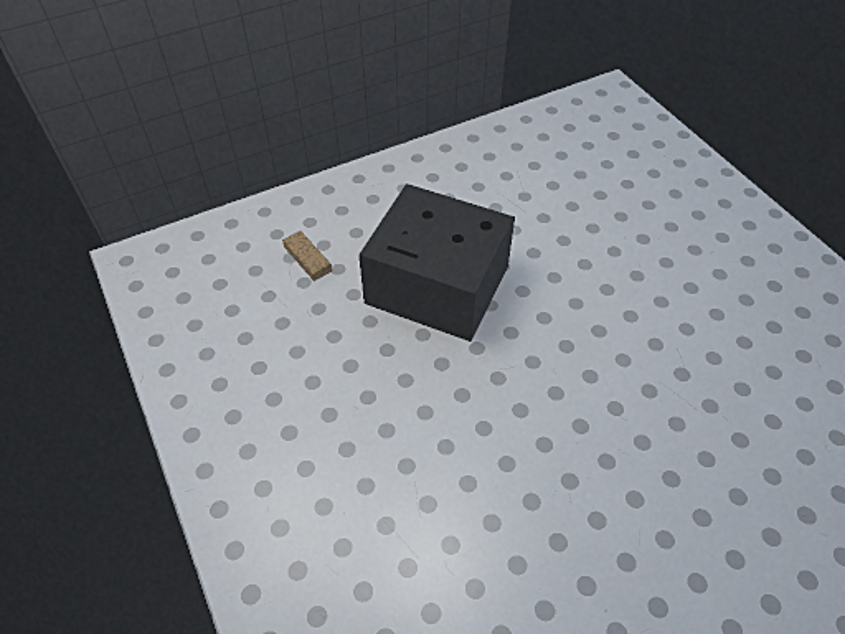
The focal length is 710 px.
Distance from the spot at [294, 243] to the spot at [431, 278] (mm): 190 mm
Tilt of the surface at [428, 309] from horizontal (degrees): 90°
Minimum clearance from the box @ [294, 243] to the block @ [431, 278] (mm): 51 mm
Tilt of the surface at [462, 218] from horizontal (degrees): 0°
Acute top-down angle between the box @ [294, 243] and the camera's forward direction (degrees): 37°
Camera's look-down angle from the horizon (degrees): 53°
